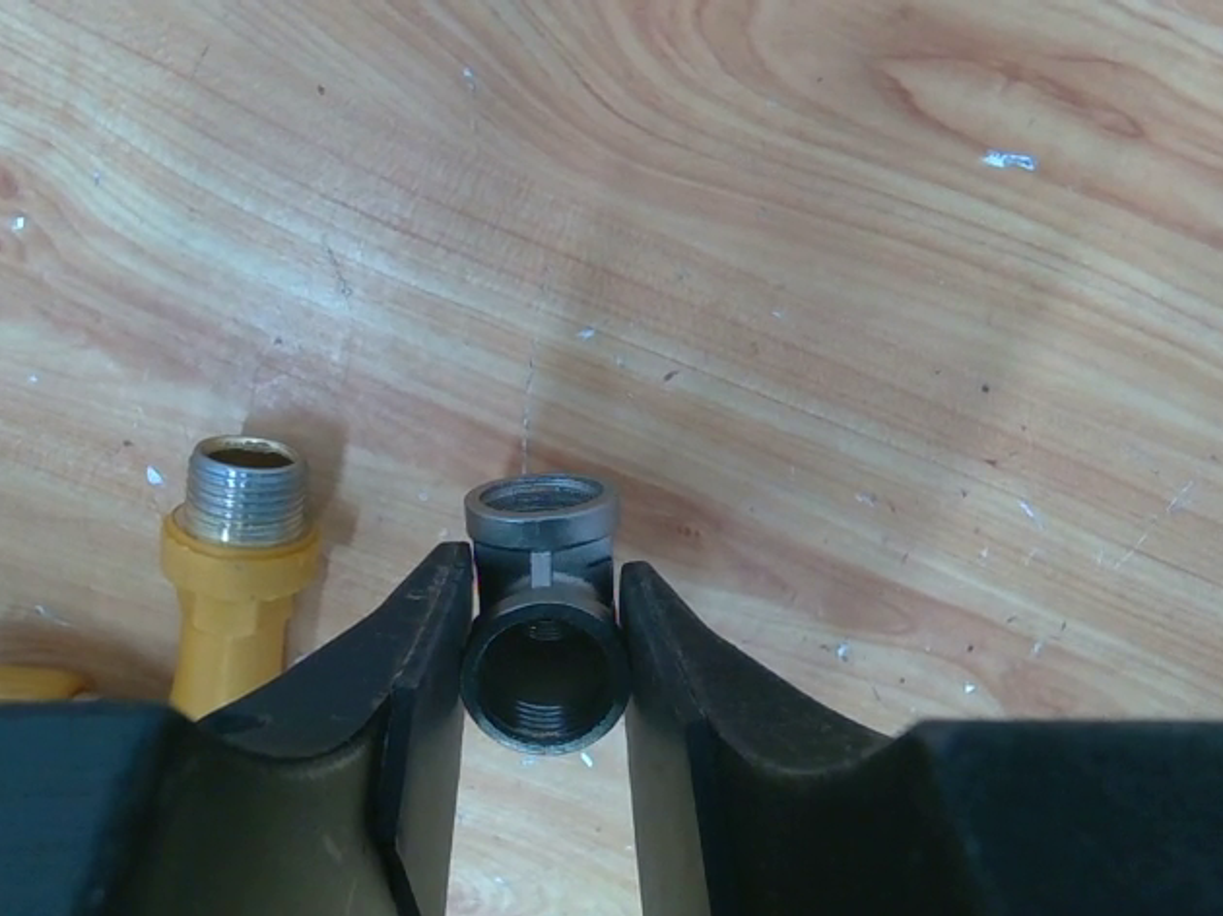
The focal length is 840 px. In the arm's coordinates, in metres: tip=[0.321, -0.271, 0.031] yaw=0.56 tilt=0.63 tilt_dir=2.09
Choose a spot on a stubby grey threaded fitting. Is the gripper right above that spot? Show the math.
Stubby grey threaded fitting: at (247, 470)
Where the gripper would land: (546, 578)
Gap right in the image ≈ -0.052 m
Gap up in the image ≈ 0.019 m
Image right, in the arm's axes = (cos(yaw), sin(yaw)) = (cos(0.56), sin(0.56)) = (0.847, 0.531)
Image up, in the arm's axes = (-sin(yaw), cos(yaw)) = (-0.531, 0.847)
Move = gap right * image right + gap up * image up = -0.052 * (0.847, 0.531) + 0.019 * (-0.531, 0.847) = (-0.054, -0.012) m
Goal = tip + move = (0.321, -0.271) + (-0.054, -0.012) = (0.267, -0.283) m
Distance to move = sqrt((-0.054)^2 + (-0.012)^2) = 0.055 m
Lined up (within 0.02 m)? 0.055 >= 0.02, so no
